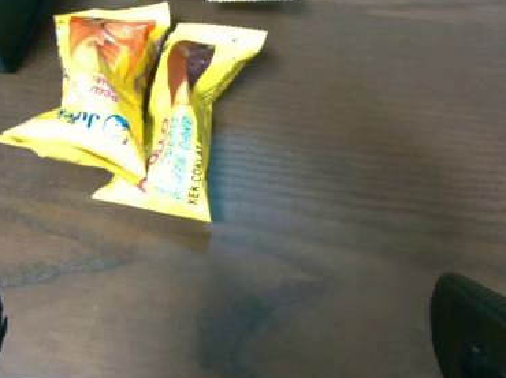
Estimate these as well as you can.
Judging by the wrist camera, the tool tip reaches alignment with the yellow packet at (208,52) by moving up.
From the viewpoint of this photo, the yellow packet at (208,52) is 8.7 in away.
